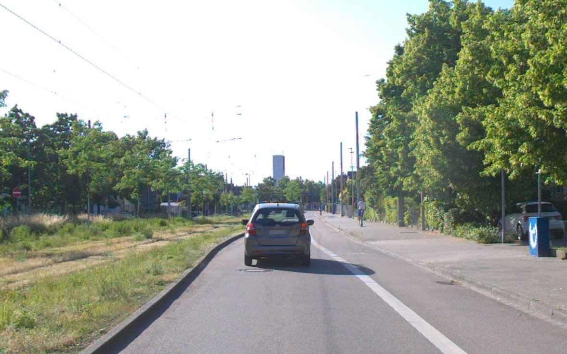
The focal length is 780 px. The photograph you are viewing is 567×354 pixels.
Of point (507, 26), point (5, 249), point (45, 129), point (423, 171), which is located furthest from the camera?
point (45, 129)

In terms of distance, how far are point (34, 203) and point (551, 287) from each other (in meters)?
67.3

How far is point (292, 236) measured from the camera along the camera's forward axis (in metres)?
18.5

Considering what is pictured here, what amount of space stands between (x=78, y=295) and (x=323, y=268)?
768cm

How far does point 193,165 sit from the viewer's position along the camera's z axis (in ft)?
257

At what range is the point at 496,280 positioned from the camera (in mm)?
14407

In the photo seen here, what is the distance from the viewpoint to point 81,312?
9.88m

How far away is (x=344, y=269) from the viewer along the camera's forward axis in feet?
60.7

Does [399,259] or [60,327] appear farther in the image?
[399,259]

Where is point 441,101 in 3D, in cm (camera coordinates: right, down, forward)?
(601, -272, 2963)

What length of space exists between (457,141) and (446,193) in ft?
21.1

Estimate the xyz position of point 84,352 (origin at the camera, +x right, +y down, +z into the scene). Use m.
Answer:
(-1.86, 1.56, 7.27)

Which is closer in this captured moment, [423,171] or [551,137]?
[551,137]

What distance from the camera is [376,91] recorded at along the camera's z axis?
1851 inches

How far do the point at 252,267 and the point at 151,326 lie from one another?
933cm

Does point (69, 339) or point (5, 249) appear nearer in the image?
point (69, 339)

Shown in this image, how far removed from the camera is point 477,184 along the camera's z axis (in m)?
28.9

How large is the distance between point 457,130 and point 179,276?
1732 centimetres

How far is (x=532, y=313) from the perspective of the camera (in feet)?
36.3

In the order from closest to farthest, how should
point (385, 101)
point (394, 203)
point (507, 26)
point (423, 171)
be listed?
point (507, 26)
point (423, 171)
point (385, 101)
point (394, 203)

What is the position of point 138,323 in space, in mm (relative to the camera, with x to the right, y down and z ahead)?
(-1773, 1720, 9564)

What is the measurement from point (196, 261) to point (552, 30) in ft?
31.6

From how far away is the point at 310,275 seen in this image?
55.2ft
